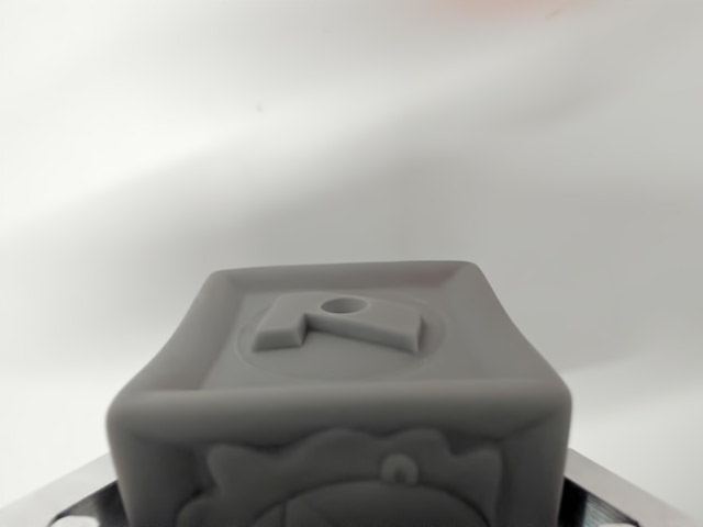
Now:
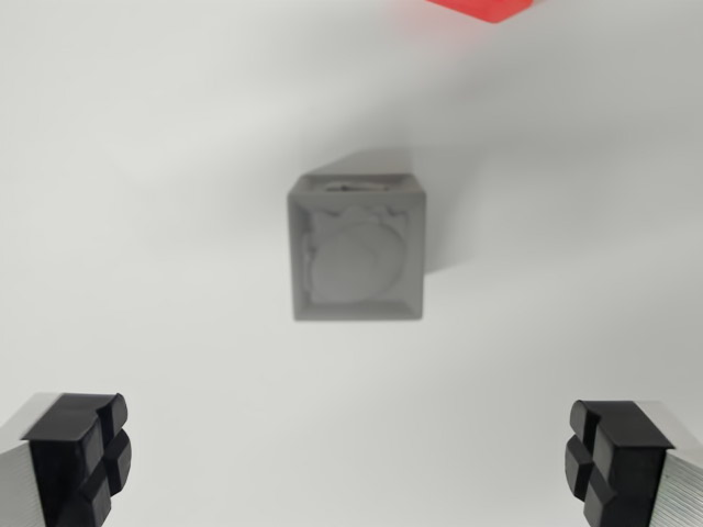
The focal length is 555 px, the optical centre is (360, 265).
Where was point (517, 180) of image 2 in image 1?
[651, 243]
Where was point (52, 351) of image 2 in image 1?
out of view
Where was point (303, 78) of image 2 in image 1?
[239, 47]
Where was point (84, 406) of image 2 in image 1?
on the gripper
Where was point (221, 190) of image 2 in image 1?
[90, 261]
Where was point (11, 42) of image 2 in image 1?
out of view
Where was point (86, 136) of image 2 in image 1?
out of view
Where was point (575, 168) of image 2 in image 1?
out of view
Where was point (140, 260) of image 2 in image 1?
out of view
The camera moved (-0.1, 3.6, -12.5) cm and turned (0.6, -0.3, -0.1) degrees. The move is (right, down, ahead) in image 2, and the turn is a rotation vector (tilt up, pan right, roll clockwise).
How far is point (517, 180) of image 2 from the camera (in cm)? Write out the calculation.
In image 1: (651, 243)
Lens distortion: small
Without the rotation = (651, 243) rotated by (-0.6, 0.3, 0.1) degrees = (655, 249)
Disparity in x = 655 − 517 = 138 px
Pixels from centre = 655 − 360 = 295 px
Depth = (focal length × move right − pixels from centre × move ahead) ÷ disparity = (555 × (-0.1) − 295 × (-12.5)) ÷ 138 = (-55.5 − (-3687.5)) ÷ 138 = 3632 ÷ 138 = 26.3 cm
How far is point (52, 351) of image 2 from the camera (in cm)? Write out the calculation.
In image 1: out of view, so can't triangulate
Estimated depth ≈ 29.5 cm
